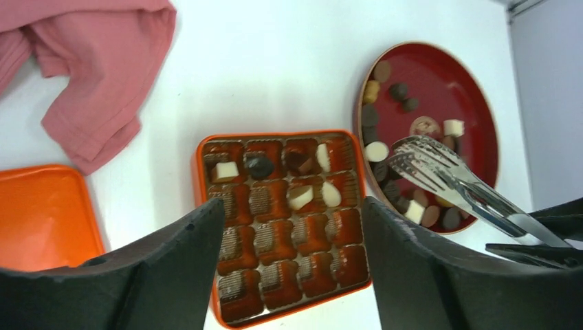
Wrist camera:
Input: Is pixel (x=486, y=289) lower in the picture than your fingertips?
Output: Yes
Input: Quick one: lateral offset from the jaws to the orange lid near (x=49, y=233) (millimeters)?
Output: Left: 217 mm
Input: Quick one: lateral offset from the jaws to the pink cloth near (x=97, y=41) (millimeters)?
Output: Left: 169 mm
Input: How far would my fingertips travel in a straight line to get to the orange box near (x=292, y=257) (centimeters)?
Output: 19.1 cm
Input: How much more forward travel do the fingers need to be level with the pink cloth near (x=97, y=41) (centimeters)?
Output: 16.6 cm
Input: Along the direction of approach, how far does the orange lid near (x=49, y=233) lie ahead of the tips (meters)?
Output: 0.041 m
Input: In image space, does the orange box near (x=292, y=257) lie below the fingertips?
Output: Yes
